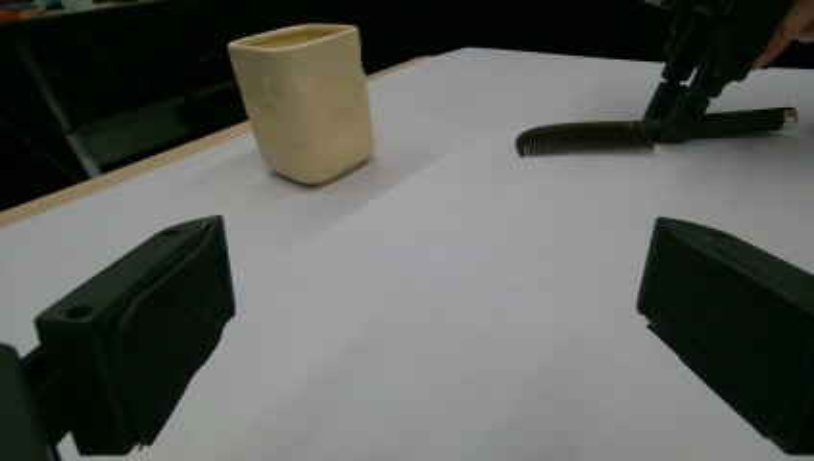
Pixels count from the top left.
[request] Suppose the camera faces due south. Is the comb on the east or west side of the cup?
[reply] west
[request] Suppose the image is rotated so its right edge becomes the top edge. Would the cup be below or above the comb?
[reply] below
